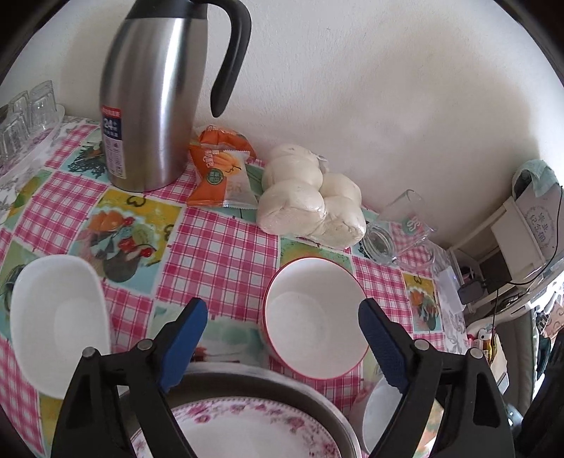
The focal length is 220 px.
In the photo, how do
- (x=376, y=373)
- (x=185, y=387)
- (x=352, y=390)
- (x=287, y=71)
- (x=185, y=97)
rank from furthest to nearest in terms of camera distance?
(x=287, y=71) → (x=376, y=373) → (x=352, y=390) → (x=185, y=97) → (x=185, y=387)

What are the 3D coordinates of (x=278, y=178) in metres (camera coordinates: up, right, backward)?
(0.077, -0.003, -0.255)

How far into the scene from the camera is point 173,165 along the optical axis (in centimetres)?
24.4

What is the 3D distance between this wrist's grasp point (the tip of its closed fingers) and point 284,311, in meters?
0.10

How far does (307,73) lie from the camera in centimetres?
25.5

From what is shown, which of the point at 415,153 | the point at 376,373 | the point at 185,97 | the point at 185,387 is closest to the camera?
the point at 185,387

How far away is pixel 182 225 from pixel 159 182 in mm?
71

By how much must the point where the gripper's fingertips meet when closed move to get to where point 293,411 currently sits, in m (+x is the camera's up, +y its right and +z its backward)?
(-0.099, 0.010, -0.002)

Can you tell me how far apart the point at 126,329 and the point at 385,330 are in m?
0.21

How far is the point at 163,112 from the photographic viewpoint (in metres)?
0.17

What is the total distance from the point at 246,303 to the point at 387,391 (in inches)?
7.89

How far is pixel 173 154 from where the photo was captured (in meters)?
0.23

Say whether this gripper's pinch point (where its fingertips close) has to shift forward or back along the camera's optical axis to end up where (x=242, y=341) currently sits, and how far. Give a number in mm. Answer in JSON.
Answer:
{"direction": "forward", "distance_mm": 66}

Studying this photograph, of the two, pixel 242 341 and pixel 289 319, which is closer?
pixel 242 341

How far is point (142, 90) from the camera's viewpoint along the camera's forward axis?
134 millimetres

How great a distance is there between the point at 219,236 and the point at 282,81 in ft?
0.84

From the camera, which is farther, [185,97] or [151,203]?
[151,203]

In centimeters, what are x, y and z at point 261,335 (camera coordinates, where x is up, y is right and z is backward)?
(-9.5, -2.0, -20.7)

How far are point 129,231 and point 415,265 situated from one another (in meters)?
0.49

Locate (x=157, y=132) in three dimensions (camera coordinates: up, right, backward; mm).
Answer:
(118, -133, -184)

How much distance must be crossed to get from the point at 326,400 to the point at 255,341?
0.306 feet

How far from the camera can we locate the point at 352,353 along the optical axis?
0.17 meters

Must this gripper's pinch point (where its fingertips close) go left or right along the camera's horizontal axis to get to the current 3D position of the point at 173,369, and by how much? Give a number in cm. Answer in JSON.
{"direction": "left", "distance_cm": 4.0}

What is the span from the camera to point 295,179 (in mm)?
245

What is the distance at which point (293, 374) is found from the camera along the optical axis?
193 millimetres

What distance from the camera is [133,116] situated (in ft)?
0.49

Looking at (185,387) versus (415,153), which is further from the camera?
(415,153)
